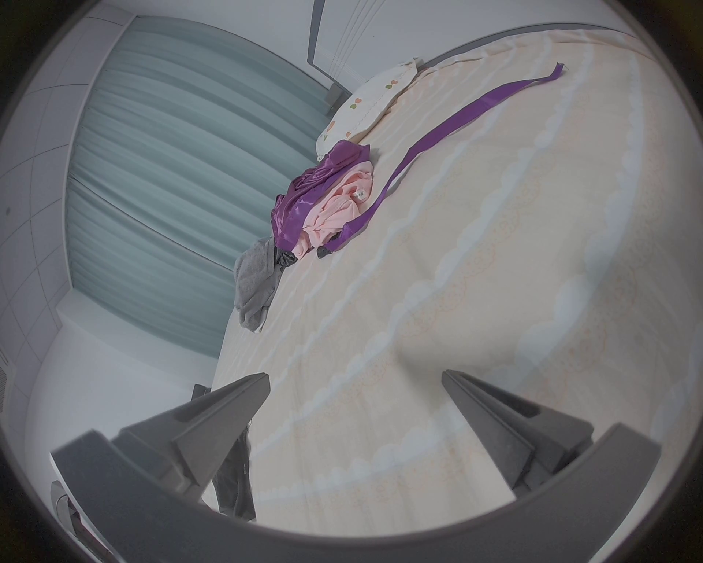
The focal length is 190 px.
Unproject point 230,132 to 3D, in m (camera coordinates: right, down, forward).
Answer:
(-0.858, -1.064, 0.989)

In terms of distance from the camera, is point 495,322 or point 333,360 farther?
point 333,360

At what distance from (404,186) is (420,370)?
0.639 feet

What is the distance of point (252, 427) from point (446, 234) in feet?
1.363

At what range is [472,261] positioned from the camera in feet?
0.364

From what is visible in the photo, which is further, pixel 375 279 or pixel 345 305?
pixel 345 305

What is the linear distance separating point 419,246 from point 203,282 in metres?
2.127

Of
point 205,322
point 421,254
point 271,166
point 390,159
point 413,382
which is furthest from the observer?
point 205,322

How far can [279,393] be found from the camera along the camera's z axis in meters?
0.240

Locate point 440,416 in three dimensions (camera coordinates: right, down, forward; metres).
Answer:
(0.050, 0.074, 0.086)

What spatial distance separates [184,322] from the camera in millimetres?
1821

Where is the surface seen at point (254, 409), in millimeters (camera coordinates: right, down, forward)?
(-45, 60, 73)

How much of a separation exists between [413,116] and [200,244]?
6.050 feet

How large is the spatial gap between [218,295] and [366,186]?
206.3 centimetres

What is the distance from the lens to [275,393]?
0.813ft

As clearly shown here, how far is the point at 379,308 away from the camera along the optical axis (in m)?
0.161

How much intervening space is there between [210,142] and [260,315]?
4.735ft

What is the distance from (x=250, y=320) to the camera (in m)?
0.434

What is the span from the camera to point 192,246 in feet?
4.564

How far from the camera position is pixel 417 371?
0.111 m

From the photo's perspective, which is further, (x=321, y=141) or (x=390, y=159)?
(x=321, y=141)

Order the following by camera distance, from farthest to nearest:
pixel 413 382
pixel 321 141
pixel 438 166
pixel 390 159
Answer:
1. pixel 321 141
2. pixel 390 159
3. pixel 438 166
4. pixel 413 382

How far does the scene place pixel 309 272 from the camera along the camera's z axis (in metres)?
0.335
